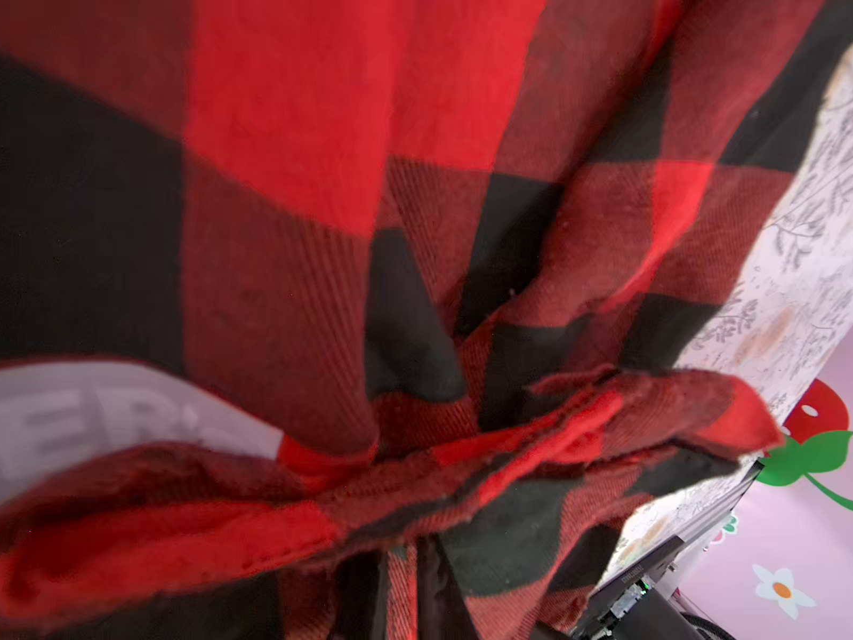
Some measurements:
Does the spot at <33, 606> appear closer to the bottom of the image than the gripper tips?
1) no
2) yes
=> 2
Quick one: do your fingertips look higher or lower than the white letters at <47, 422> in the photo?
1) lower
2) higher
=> 1
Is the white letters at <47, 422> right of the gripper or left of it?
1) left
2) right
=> 1
